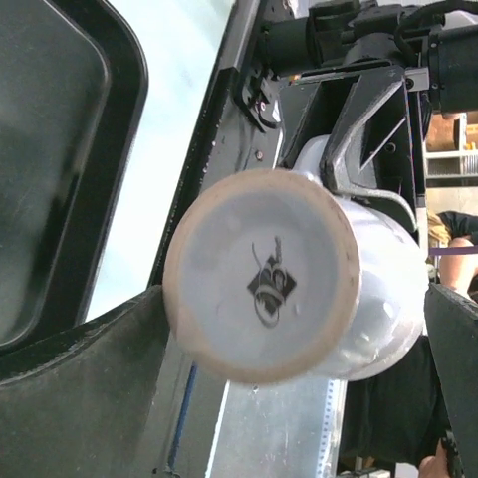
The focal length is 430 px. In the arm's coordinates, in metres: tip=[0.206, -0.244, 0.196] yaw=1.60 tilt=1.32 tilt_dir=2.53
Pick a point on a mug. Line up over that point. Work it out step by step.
Mug: at (297, 278)
Where the gripper would land: (297, 294)
Error right in the picture ≈ -0.026 m
Error up in the picture ≈ 0.008 m
Picture right, in the arm's axes = (cos(yaw), sin(yaw)) = (cos(1.60), sin(1.60)) = (-0.029, 1.000)
Picture up, in the arm's axes = (-sin(yaw), cos(yaw)) = (-1.000, -0.029)
Move = error right × picture right + error up × picture up = -0.026 × (-0.029, 1.000) + 0.008 × (-1.000, -0.029) = (-0.007, -0.026) m
New position = tip + move = (0.206, -0.244) + (-0.007, -0.026) = (0.199, -0.270) m
Distance to move = √((-0.007)² + (-0.026)²) = 0.027 m
Lined up before the move (within 0.02 m)? 0.027 ≥ 0.02, so no
